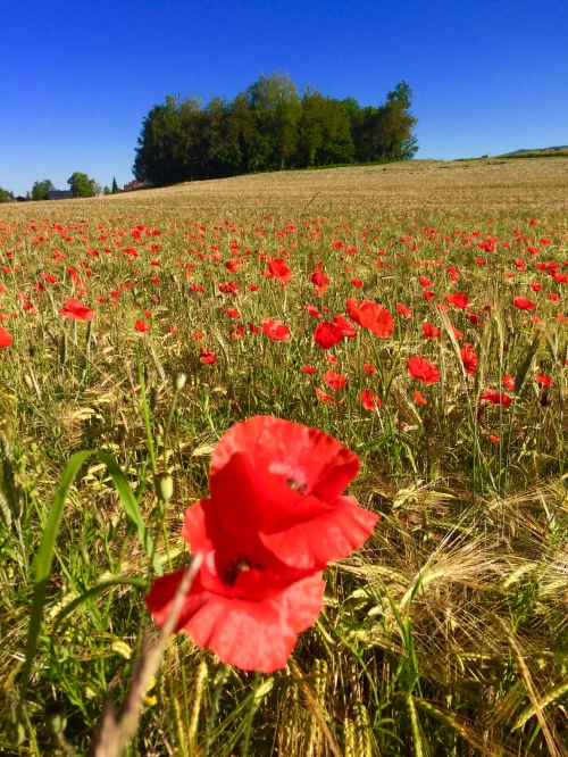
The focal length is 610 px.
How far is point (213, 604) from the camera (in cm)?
23.1
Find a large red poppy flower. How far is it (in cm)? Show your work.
Location: (239, 595)
Endpoints: (182, 535), (295, 640)
Apparent size = √((295 − 182)² + (640 − 535)²) = 154 px
Real size ≈ 6.0 cm
Distance from the camera = focal length × real size ÷ apparent size = 610 × 6.0 ÷ 154 = 23.8 cm
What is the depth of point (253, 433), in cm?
26.7
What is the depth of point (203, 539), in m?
0.25
